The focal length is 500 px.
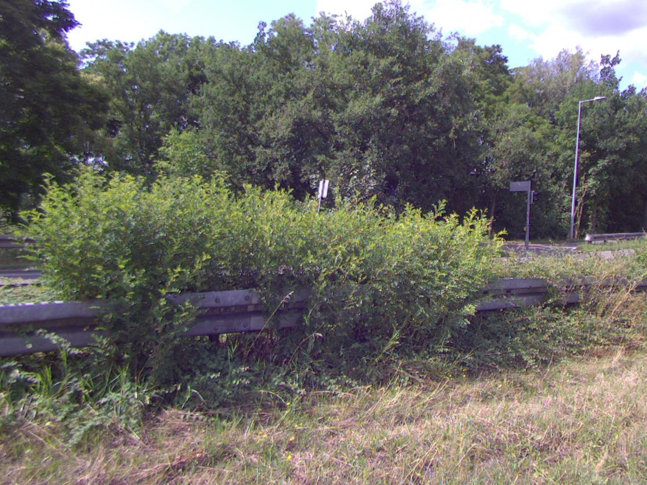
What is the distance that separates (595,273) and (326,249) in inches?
137

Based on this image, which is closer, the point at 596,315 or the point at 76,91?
the point at 596,315

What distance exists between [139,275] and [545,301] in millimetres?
4104

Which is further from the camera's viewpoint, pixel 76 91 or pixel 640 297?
pixel 76 91

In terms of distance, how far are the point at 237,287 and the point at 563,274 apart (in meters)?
3.61

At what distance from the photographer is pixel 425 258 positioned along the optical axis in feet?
14.8

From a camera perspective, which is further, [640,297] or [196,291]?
[640,297]

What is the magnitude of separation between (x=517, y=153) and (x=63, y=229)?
2919 centimetres

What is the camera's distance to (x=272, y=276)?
12.7 feet

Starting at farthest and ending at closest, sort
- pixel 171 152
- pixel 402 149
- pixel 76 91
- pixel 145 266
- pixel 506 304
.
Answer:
pixel 171 152 > pixel 402 149 > pixel 76 91 > pixel 506 304 > pixel 145 266

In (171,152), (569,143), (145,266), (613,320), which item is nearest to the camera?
(145,266)

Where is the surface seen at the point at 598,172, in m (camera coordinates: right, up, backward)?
(18.23, 4.45, -32.37)

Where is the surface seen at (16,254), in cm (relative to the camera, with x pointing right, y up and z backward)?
(-193, -7, -325)

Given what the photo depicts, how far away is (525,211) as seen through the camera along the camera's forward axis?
101 ft

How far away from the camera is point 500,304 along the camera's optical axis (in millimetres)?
5061

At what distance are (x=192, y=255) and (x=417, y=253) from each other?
1.89 meters

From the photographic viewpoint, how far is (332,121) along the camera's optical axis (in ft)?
66.8

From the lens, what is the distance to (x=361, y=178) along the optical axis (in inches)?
784

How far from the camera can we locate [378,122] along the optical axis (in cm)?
1962

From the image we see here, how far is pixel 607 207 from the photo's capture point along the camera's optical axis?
1685 inches

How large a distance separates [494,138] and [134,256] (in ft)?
89.8

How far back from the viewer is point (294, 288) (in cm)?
389

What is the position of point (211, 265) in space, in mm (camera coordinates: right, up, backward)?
(-796, -155, -3631)
